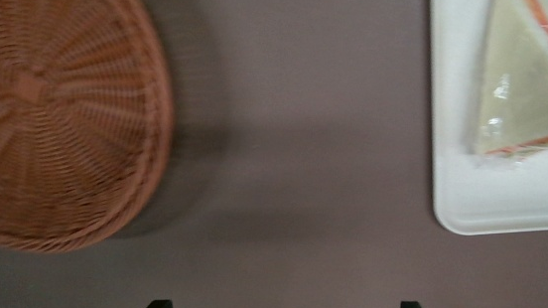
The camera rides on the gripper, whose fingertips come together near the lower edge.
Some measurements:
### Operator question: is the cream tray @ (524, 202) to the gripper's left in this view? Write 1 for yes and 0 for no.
0

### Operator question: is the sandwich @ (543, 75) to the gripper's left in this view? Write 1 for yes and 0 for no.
0

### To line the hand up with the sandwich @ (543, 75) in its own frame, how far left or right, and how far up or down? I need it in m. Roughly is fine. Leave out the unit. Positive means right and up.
(0.20, 0.11)

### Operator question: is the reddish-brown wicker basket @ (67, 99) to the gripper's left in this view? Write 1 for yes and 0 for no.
1

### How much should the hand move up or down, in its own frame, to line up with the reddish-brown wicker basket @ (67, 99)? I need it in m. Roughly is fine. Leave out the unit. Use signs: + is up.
0.10

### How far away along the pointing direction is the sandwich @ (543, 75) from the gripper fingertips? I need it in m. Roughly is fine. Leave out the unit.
0.17

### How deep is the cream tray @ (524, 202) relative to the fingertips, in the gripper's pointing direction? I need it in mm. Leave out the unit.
199

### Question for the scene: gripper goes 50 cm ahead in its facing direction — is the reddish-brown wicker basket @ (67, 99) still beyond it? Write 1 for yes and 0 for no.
0

